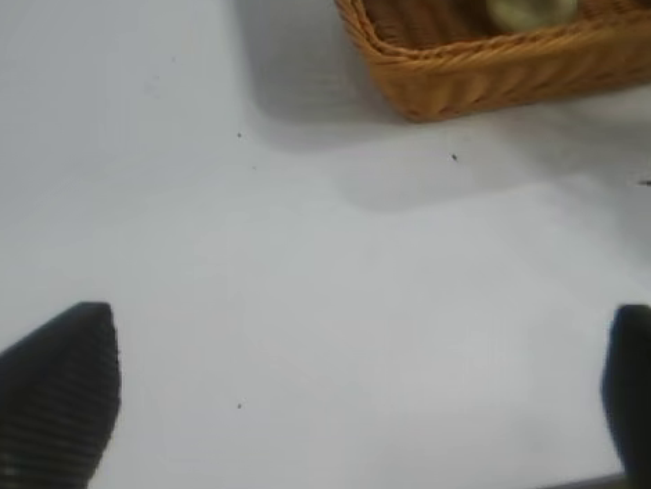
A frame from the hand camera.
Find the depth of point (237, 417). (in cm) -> 35.6 cm.
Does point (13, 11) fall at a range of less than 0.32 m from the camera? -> No.
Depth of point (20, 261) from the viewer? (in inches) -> 16.1 in.
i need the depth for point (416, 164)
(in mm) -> 433 mm.
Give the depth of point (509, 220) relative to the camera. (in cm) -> 40.9 cm.
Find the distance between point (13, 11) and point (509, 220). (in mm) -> 381 mm.
